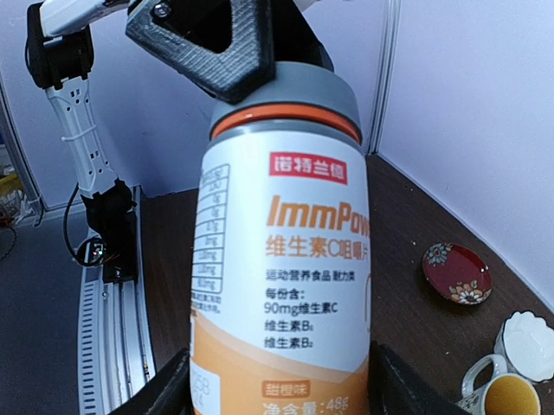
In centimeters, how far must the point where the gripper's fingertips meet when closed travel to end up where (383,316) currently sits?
40.0

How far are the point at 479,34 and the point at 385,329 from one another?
2.128 feet

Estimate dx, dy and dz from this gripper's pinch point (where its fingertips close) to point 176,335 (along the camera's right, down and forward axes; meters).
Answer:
(-0.161, 0.143, 0.304)

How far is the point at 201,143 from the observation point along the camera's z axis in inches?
28.30

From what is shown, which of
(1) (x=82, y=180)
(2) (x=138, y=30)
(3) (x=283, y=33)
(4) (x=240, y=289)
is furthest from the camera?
(1) (x=82, y=180)

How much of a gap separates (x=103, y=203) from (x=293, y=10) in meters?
0.438

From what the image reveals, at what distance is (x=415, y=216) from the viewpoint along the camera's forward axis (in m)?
0.645

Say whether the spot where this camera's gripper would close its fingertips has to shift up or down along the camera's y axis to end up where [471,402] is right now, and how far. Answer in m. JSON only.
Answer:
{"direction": "down", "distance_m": 0.166}

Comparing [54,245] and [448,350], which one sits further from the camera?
[54,245]

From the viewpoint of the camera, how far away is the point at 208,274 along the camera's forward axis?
0.070 metres

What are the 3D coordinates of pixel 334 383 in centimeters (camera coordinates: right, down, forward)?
(1.3, 4.2, 6.0)

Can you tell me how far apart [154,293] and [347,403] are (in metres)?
0.470

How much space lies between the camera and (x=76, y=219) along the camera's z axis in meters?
0.592

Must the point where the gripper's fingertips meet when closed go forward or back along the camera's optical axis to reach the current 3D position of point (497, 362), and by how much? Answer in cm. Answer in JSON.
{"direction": "forward", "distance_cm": 16.1}

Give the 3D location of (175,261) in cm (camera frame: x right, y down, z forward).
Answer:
(-19.7, 10.5, 51.7)

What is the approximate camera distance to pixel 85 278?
45.8cm

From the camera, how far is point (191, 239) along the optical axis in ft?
1.865

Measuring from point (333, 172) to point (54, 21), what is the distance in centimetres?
40.1

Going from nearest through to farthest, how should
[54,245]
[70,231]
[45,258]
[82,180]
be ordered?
[82,180]
[45,258]
[54,245]
[70,231]

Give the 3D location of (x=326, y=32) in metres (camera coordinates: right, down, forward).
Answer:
(0.118, -0.449, 0.665)

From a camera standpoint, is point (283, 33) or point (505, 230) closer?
point (283, 33)

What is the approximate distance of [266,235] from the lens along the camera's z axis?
66 millimetres

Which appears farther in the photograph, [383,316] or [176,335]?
[383,316]

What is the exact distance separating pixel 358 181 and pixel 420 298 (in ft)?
1.561

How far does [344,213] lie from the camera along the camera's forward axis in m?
0.071

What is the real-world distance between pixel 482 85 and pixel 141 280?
81.4 centimetres

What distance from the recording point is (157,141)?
665 millimetres
